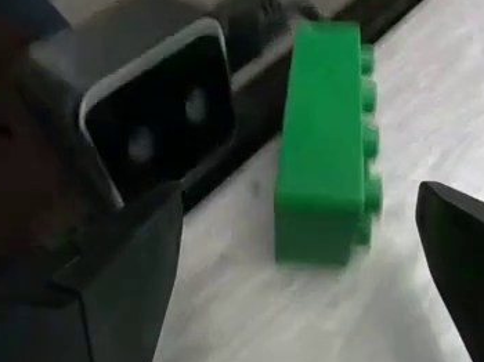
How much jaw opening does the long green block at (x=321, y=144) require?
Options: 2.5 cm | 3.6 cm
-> 2.5 cm
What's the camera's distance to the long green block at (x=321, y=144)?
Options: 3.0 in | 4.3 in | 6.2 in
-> 4.3 in
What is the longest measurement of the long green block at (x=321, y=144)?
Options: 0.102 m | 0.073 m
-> 0.073 m
